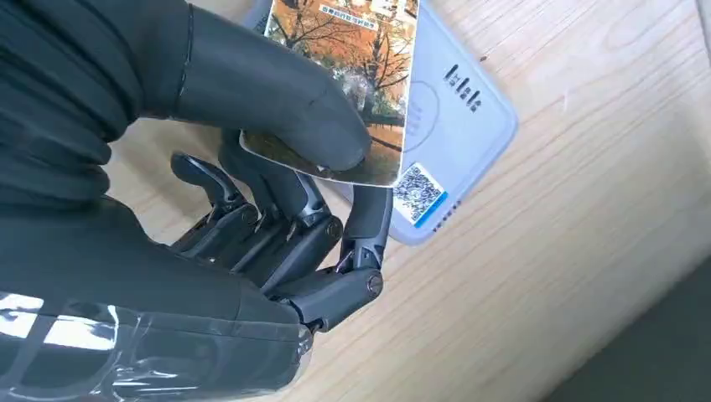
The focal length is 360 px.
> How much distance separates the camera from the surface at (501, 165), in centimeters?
21.0 cm
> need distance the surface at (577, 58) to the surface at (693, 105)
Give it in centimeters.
10.3 cm
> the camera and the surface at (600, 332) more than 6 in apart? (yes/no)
Yes
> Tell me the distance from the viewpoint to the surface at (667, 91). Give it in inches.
9.0 in
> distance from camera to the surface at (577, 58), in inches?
8.1 in
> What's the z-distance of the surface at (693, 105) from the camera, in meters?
0.237 m
